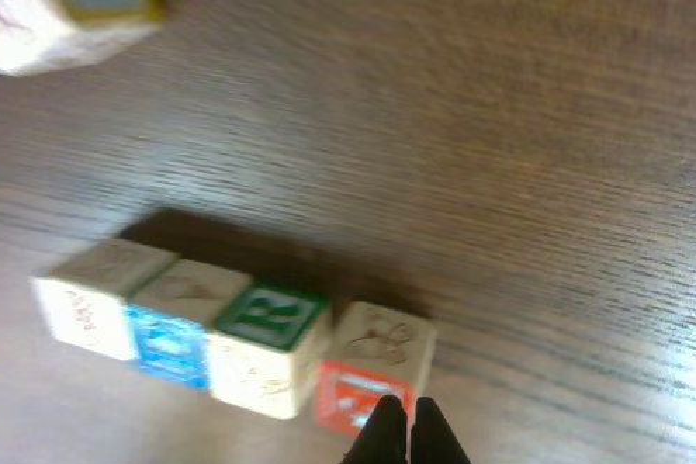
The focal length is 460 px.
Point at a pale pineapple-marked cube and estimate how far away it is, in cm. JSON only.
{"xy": [270, 338], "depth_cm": 13.6}
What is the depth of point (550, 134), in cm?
11.3
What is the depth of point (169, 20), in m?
0.123
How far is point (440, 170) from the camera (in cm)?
12.4
